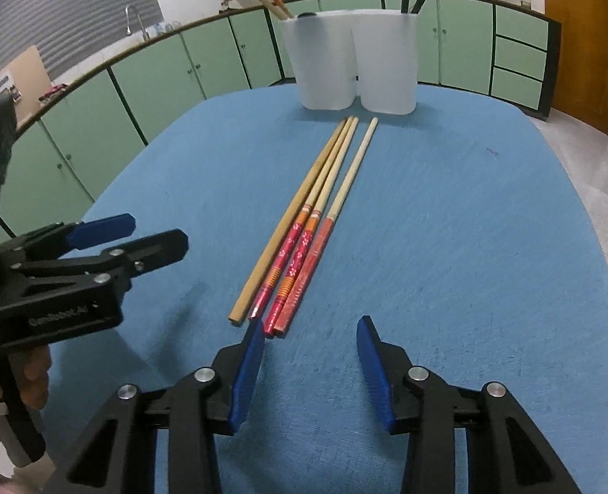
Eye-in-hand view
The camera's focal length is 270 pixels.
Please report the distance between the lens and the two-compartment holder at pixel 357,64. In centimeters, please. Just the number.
24.7
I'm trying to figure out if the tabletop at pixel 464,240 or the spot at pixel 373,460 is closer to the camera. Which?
spot at pixel 373,460
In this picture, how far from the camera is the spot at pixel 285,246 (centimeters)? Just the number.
17.1
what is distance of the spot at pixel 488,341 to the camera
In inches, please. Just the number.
4.3
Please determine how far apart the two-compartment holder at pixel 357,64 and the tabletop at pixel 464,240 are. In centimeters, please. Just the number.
22.5
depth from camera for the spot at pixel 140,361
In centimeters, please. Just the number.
13.9
